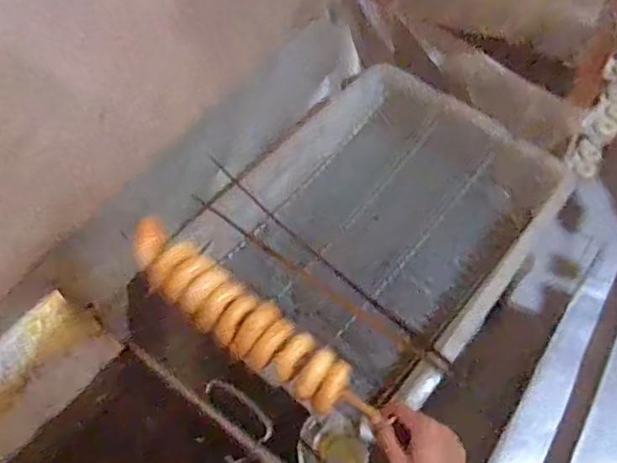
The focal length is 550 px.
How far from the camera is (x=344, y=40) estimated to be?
1.254 meters

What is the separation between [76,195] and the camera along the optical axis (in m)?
0.843

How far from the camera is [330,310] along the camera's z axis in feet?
3.253

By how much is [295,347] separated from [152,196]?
1.342ft

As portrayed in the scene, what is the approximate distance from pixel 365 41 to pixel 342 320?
661 millimetres

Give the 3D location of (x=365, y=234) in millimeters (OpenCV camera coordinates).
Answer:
(115, 7, 1111)

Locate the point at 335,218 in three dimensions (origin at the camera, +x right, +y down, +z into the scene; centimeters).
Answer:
(5.4, -2.3, 112.0)

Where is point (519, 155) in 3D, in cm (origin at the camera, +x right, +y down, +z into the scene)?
(41.0, -14.5, 107.5)

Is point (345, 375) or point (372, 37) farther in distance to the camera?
point (372, 37)

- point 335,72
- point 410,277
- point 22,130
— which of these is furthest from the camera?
point 335,72

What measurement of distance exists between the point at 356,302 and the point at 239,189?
0.959 ft

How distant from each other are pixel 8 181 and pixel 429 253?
71.5 cm

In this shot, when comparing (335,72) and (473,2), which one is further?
(335,72)

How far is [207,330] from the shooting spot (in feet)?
2.240

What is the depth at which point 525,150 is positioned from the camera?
42.14 inches

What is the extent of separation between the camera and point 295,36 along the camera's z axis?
3.806 feet

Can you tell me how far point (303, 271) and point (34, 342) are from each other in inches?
17.65

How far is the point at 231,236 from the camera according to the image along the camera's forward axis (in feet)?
3.407

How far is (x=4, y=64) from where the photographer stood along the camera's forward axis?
0.713 m

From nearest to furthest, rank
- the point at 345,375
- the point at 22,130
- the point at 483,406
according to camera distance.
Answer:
the point at 345,375
the point at 22,130
the point at 483,406

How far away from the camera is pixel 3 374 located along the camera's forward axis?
0.816 m

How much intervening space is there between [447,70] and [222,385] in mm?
855

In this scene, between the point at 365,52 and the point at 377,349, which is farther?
the point at 365,52
